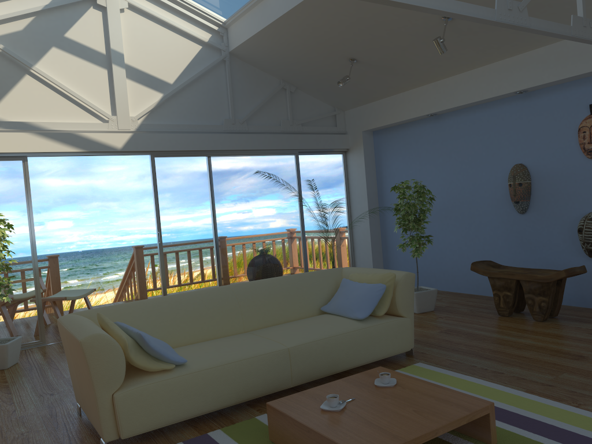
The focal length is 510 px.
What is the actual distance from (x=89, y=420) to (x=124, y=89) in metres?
3.83

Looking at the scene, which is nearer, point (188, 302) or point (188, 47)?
point (188, 302)

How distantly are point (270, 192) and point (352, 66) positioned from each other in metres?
1.93

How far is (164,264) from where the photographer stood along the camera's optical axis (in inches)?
237

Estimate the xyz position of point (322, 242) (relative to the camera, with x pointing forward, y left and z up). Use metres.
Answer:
(7.35, -0.39, -0.29)

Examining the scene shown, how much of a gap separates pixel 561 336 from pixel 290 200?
3.82m

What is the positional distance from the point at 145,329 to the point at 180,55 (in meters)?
3.93

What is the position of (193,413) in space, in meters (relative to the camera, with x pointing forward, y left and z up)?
(2.90, 0.58, -1.08)

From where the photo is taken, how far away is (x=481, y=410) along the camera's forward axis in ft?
7.83

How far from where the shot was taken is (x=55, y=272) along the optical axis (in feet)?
23.6

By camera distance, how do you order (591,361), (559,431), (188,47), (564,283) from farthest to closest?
(188,47), (564,283), (591,361), (559,431)

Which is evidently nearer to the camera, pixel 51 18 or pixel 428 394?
pixel 428 394

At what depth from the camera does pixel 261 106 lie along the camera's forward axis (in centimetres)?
675

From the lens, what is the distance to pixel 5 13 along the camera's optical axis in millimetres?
5226

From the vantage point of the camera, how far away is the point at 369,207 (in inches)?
287

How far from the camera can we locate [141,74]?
5.97m

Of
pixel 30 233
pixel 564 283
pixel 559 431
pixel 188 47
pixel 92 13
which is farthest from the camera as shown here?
pixel 188 47

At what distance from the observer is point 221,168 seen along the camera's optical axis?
6.46 metres

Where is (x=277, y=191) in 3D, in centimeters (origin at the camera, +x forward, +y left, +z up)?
(689, 25, 42)

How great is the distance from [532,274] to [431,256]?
6.67 ft

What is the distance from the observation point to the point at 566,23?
178 inches

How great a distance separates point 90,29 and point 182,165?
178 centimetres
